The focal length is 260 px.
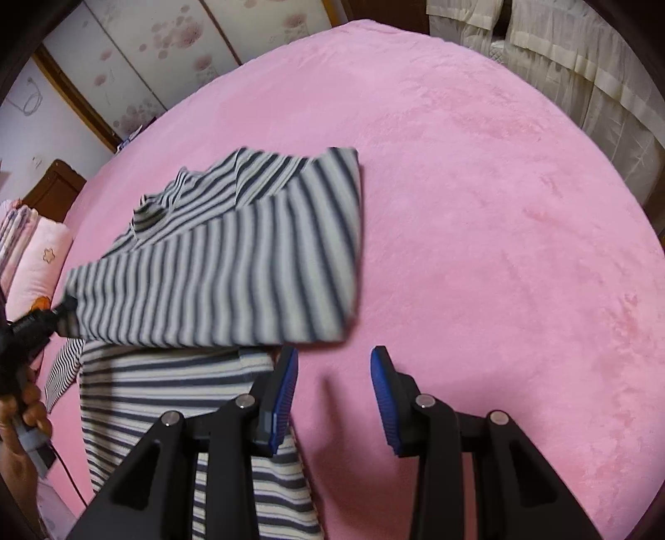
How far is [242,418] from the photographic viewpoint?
6.9 cm

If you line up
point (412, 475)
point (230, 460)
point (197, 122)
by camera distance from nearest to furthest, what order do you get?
point (230, 460), point (412, 475), point (197, 122)

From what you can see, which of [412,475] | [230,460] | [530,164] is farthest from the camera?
[530,164]

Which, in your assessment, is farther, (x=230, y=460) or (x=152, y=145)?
(x=152, y=145)

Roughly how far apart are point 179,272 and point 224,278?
7.0cm

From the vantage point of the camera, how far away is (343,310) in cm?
16.6

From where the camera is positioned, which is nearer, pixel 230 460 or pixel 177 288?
pixel 230 460

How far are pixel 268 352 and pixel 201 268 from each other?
112mm

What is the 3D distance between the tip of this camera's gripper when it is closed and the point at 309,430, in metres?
0.066

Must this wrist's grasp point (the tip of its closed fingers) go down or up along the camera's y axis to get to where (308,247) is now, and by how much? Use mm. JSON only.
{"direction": "up", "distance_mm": 65}

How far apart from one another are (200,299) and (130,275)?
0.440 feet

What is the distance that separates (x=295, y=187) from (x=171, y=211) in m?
0.213

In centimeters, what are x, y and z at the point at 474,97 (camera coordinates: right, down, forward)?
(18.0, -24.4, 22.3)

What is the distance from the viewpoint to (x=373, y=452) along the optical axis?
13.3 cm

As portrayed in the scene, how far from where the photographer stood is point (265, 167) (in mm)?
252

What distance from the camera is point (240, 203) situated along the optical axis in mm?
242

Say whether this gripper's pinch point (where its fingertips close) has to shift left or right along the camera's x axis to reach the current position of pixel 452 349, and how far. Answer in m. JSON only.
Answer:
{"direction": "right", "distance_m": 0.072}

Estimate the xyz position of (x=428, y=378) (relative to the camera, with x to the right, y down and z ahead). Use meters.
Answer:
(0.057, 0.057, 0.141)

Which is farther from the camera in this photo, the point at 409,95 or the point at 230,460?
the point at 409,95

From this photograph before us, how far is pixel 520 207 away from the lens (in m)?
0.157

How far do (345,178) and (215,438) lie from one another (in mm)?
203

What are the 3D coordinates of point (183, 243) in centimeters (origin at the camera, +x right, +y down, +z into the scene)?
(-16.4, -4.6, 23.9)

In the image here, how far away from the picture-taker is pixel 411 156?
21.0 centimetres

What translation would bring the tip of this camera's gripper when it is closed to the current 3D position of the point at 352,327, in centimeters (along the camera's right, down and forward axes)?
(1.1, -0.8, 3.8)

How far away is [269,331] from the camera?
0.169 metres

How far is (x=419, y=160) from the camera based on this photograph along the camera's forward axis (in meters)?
0.205

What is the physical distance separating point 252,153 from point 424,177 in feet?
0.634
